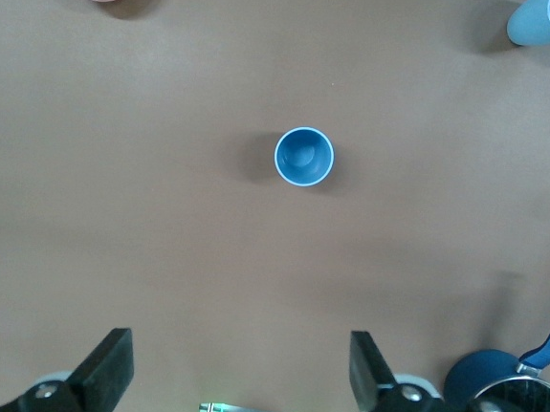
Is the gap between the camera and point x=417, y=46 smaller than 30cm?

nope

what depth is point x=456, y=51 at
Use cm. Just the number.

56.4

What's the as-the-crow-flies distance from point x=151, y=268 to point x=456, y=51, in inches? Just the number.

23.9

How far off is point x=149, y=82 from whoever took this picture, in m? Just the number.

0.577

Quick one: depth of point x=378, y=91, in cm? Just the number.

57.8

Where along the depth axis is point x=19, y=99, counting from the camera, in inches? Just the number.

23.0

